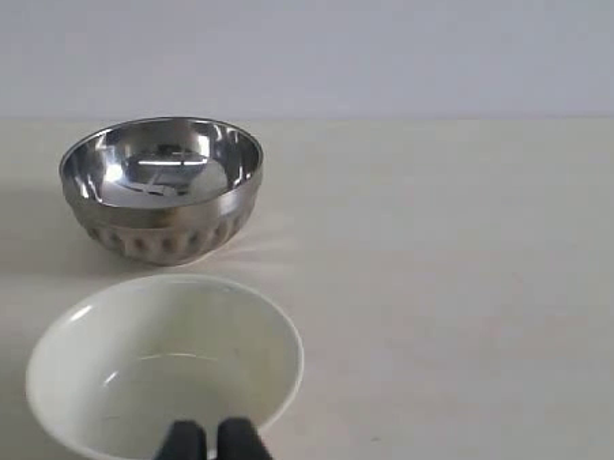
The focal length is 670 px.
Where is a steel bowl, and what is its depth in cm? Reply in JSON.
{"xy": [161, 189], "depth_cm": 49.3}
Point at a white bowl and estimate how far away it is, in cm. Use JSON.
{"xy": [158, 350], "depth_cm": 37.7}
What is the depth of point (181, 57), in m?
0.645
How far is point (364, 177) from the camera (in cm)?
56.0
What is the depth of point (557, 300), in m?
0.416
